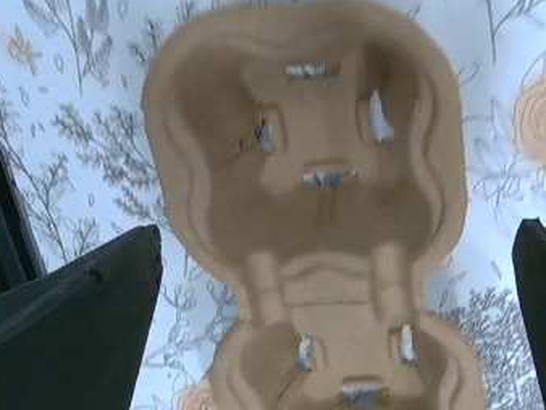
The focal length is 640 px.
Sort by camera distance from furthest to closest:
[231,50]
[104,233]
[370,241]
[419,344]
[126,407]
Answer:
[104,233] → [419,344] → [370,241] → [231,50] → [126,407]

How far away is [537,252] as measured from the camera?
0.425ft

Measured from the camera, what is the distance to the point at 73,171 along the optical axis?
0.284 metres

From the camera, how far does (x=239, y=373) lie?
0.842ft

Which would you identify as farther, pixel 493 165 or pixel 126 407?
pixel 493 165

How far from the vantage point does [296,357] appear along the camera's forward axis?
29.9 cm

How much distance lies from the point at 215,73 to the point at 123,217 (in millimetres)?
97

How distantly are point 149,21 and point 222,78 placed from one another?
4.5 cm

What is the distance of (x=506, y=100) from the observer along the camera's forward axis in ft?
0.754

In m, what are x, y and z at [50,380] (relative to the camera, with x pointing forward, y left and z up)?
(0.101, 0.033, -0.026)

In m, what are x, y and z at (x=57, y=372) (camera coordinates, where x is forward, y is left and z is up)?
(0.102, 0.032, -0.025)

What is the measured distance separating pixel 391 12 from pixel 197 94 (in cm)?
7.2

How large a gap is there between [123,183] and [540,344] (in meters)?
0.197

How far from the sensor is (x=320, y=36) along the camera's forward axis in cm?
19.3

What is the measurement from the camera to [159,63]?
205 mm

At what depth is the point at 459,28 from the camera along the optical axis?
0.222 metres

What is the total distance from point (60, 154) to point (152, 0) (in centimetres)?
8.1

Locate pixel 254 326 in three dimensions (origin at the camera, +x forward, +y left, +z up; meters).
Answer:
(0.246, 0.006, -0.046)

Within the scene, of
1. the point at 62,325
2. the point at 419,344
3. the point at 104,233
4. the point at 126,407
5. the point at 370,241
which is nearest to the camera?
the point at 62,325

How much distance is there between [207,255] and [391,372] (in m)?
0.115

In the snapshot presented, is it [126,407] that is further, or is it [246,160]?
[246,160]

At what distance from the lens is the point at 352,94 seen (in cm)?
24.1

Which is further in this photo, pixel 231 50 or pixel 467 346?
pixel 467 346
